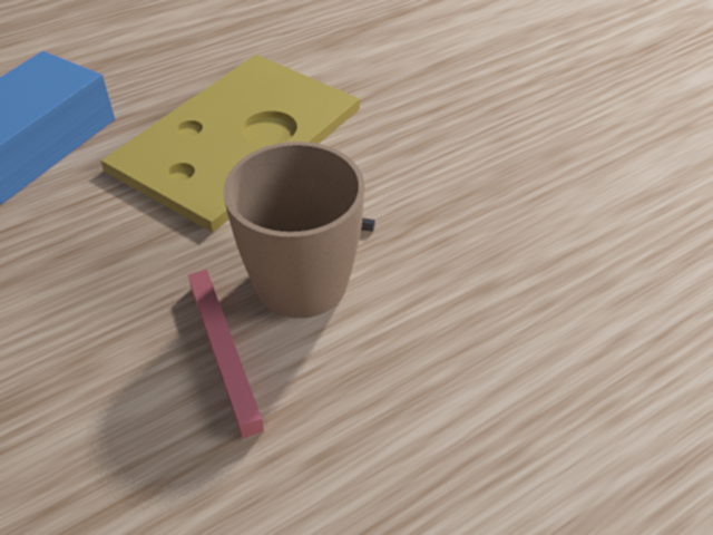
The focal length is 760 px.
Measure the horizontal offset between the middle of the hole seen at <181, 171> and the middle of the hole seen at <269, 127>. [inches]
3 in
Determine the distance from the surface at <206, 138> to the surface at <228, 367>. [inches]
7 in
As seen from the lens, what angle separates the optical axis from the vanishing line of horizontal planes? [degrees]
48 deg
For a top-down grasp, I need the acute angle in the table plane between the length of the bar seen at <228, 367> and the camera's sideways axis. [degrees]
68 deg
